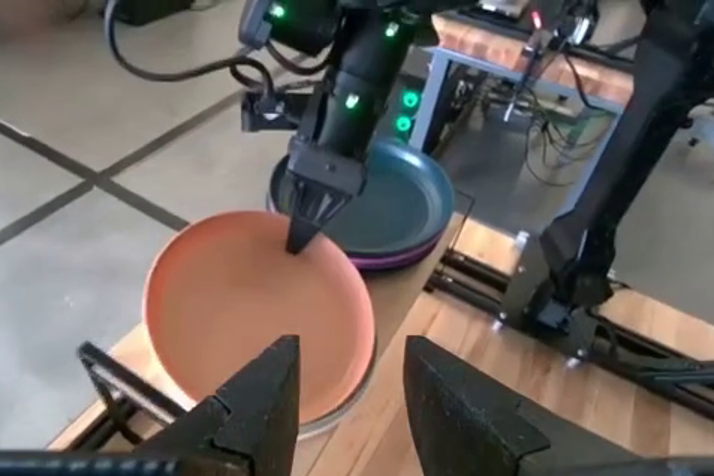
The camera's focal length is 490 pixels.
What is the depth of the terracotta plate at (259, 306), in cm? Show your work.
Actual size ~ 19.4 cm
Edge pixels: (147, 280), (373, 348)
Size in pixels = sqrt((373 - 147)**2 + (348 - 280)**2) = 236 px
Distance from the camera = focal length * actual size / size in pixels = 490 * 19.4 / 236 = 40.3 cm
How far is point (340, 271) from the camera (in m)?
0.446
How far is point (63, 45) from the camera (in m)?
2.979
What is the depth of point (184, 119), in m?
2.564
